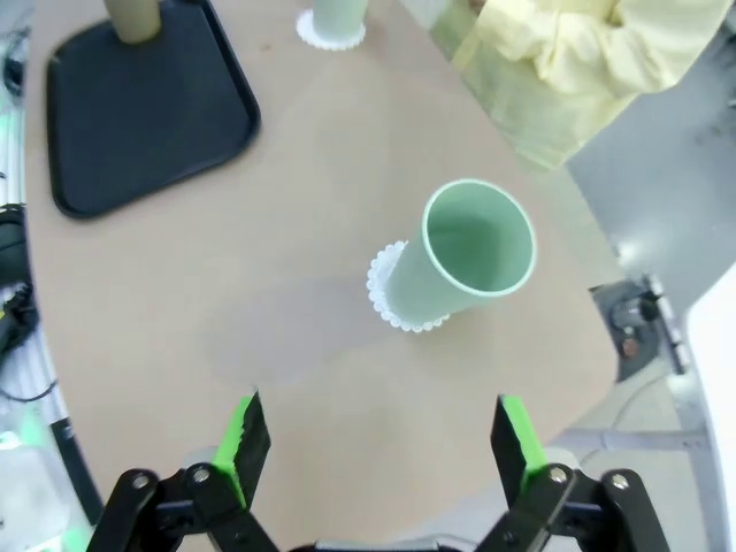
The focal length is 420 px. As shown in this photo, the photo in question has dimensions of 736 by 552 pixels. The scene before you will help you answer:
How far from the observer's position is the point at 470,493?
38.8 centimetres

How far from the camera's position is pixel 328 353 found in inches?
15.65

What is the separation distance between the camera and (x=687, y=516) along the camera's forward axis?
1480 millimetres

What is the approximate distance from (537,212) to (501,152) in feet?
0.30

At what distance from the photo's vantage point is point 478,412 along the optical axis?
0.41 m

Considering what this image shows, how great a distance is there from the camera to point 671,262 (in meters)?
1.67

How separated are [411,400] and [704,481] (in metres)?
2.27

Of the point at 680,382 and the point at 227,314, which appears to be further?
the point at 680,382

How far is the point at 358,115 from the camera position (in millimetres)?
472

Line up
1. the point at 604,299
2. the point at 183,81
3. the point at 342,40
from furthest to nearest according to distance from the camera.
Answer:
the point at 604,299, the point at 342,40, the point at 183,81

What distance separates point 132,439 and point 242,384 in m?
0.13

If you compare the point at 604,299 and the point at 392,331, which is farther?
the point at 604,299

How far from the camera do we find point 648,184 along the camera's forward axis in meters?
1.76

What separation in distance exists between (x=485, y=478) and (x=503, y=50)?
0.57 m

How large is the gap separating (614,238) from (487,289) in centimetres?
163.3

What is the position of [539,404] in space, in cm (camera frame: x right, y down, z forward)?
(18.8, 12.7, 42.6)

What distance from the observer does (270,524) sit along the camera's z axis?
345 millimetres

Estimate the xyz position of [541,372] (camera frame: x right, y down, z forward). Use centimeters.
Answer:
(19.1, 9.2, 43.5)

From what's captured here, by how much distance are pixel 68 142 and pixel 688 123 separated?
3146mm

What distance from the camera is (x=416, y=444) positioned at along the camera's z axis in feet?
1.28

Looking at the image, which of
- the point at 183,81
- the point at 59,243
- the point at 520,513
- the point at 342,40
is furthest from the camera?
the point at 342,40

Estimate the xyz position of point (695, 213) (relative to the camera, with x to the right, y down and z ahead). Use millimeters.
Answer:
(1829, -436, 1815)
